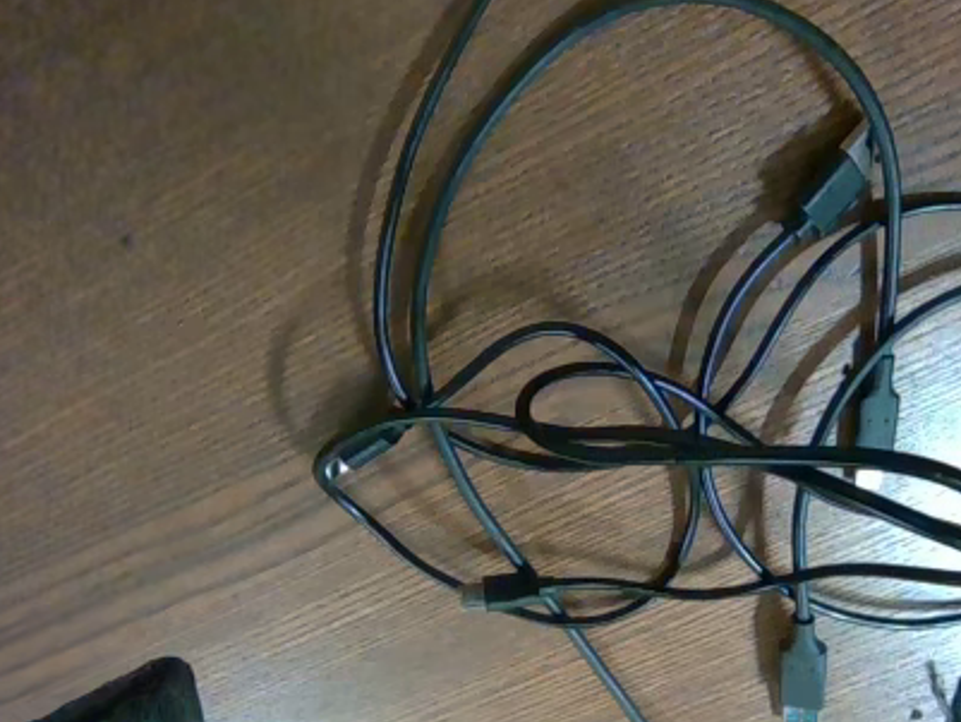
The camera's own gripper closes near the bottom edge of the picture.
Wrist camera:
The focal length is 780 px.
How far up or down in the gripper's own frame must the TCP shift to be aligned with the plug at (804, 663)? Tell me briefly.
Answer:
It's 9.9 centimeters down in the gripper's frame.
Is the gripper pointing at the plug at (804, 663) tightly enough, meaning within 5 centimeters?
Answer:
Nope.
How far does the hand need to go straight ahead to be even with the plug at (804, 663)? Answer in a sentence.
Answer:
In the pointing direction, the distance still to close between the jaws and the plug at (804, 663) is 11.7 centimeters.
